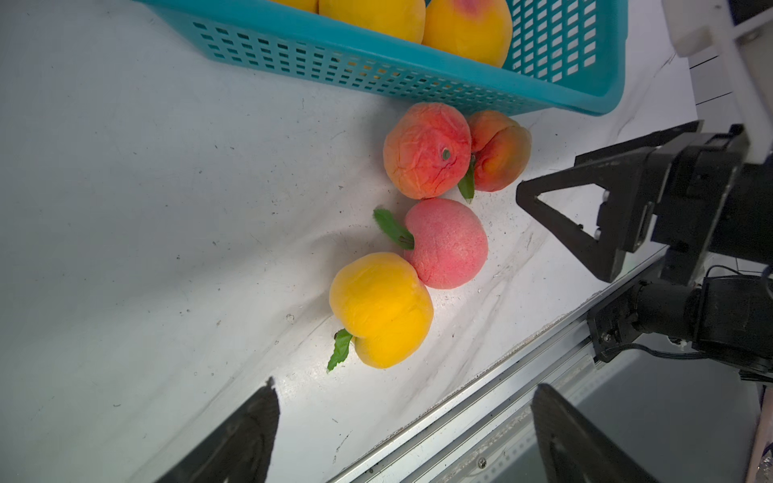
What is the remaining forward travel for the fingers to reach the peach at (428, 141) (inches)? Around 5.4 in forward.
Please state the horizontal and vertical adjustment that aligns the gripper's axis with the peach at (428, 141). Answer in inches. Move 0.9 in right and 2.4 in up.
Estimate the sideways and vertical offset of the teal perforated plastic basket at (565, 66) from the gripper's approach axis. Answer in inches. Shift 5.9 in right and 4.3 in up.
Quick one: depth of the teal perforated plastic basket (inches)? Maybe 9.5 in.
